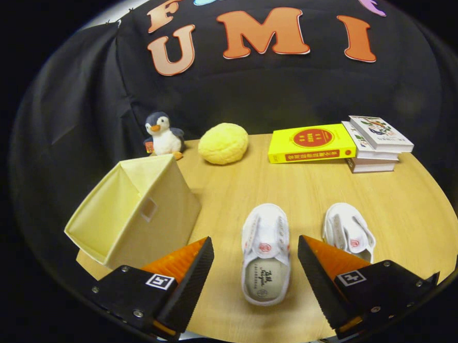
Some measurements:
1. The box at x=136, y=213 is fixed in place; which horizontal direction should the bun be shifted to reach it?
Left
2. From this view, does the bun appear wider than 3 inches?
Yes
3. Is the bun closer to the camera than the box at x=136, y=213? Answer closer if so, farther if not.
Farther
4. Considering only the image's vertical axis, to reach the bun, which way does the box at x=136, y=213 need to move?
Up
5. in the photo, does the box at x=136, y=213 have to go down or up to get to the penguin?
Up
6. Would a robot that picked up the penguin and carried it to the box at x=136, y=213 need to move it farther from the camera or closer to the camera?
Closer
